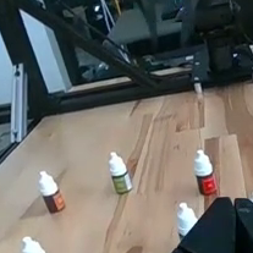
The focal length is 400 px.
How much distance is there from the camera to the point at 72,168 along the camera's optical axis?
57.0 centimetres

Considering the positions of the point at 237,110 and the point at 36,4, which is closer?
the point at 237,110

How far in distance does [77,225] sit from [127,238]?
7.0 cm

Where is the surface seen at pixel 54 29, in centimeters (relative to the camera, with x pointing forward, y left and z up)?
(75.8, 12.4, 17.2)

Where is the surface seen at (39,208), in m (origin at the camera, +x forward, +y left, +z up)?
(0.487, 0.099, -0.097)

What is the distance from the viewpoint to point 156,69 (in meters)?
0.834

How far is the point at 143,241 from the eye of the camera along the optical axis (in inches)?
14.65

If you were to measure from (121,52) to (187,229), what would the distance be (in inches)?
19.44

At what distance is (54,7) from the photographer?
767mm

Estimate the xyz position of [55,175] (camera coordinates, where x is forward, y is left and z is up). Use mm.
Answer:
(559, 92, -67)

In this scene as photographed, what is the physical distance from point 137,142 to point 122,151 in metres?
0.028

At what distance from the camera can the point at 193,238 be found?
7.7 cm

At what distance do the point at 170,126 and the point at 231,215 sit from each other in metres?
0.527

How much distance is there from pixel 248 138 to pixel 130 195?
0.565ft

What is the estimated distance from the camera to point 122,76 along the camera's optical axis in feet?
2.762

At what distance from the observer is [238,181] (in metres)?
0.418

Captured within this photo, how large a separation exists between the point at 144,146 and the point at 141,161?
4.7cm

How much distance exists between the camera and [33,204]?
501 mm

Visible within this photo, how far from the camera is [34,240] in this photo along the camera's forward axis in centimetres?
42.8
